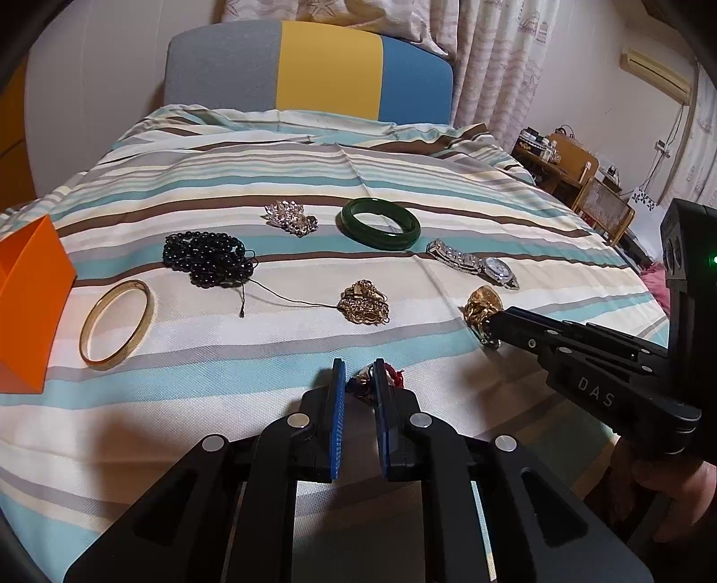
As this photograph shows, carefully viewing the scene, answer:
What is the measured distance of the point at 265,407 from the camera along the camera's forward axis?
108mm

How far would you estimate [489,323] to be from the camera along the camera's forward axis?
0.16 meters

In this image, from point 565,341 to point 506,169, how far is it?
3.031 feet

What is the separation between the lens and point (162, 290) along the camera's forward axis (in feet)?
0.44

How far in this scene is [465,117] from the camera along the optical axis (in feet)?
3.41

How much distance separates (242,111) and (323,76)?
0.950ft

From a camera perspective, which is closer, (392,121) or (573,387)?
(573,387)

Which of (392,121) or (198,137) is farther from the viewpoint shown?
(392,121)

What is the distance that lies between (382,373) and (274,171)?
0.27 meters

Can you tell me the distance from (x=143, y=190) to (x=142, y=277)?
158 mm

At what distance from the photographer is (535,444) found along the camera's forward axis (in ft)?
0.38

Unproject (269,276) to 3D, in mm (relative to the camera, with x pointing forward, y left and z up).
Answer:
(166, 56, 15)

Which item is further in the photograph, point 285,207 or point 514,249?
point 514,249

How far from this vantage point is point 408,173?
14.07 inches

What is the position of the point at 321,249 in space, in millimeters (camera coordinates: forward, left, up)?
(199, 27, 37)

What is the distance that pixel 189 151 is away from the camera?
31.1 centimetres

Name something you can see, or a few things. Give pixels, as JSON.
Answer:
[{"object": "small red trinket", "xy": [395, 375]}]

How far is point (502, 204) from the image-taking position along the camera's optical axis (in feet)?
1.23
